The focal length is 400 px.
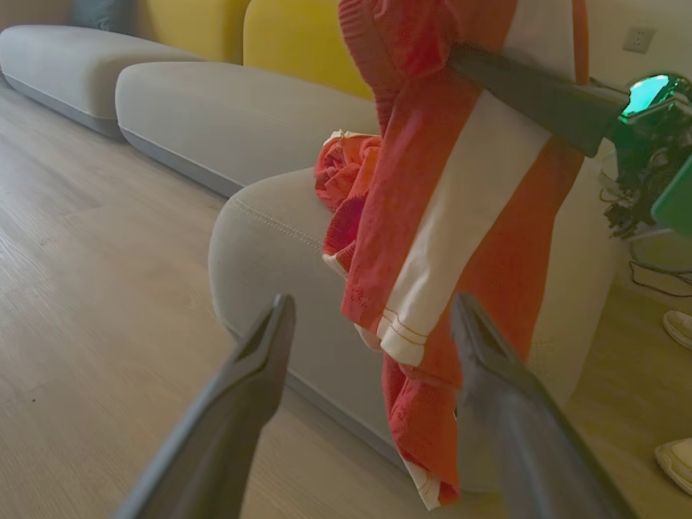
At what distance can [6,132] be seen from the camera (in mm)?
1692

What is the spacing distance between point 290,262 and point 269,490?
0.338 metres

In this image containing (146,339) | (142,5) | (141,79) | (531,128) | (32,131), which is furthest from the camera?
(142,5)

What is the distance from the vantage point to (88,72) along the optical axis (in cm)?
158.8

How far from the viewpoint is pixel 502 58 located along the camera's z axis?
16.6cm

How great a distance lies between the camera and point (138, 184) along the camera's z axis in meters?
1.413

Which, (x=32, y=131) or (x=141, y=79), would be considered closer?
(x=141, y=79)

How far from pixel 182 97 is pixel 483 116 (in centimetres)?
133.2

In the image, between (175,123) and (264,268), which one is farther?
(175,123)

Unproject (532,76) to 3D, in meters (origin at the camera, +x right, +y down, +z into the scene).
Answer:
(0.081, -0.080, 0.162)

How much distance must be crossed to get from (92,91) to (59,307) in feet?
3.715

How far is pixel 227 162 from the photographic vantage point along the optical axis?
4.077 ft

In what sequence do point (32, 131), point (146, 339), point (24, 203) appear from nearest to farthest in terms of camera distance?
point (146, 339)
point (24, 203)
point (32, 131)

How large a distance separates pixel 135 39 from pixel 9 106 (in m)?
0.703

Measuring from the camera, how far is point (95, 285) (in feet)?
3.084

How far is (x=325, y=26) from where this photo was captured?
154.3 cm

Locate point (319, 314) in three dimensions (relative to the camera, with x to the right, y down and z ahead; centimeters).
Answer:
(-3.6, 7.5, 54.2)

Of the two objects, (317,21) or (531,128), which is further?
(317,21)

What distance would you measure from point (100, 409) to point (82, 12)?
243.5 cm

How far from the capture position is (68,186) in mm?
1338

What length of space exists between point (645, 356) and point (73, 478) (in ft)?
3.967

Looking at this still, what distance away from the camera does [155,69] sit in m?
1.436

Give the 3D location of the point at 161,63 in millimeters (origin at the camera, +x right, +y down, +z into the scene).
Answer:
(-691, -738, 1528)
